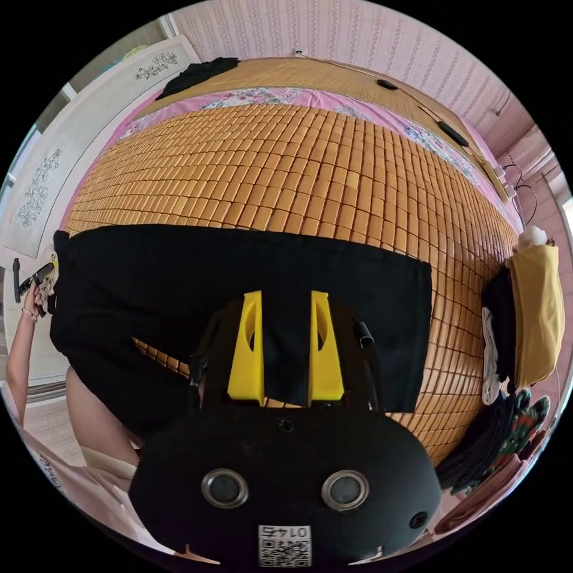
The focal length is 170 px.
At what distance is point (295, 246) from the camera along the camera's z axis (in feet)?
0.79

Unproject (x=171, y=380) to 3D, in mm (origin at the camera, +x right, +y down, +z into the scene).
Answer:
(-193, 155, 215)

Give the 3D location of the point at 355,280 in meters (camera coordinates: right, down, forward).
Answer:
(0.098, -0.009, 0.229)

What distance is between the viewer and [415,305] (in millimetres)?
220

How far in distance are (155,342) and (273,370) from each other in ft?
0.69

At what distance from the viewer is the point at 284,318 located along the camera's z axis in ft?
0.73

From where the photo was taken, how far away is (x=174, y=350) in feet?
0.74

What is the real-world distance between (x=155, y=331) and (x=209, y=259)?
0.16 meters

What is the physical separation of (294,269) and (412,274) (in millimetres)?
194

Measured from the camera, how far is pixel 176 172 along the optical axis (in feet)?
0.94

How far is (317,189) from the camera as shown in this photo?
0.844ft

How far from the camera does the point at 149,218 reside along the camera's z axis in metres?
0.27

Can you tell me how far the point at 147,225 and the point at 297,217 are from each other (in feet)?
1.01

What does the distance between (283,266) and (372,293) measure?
5.27 inches

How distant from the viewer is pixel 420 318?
8.50 inches

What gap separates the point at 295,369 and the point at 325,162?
1.170 feet

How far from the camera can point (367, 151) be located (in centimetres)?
27.0

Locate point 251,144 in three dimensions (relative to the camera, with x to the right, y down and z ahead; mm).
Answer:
(-75, -306, 284)
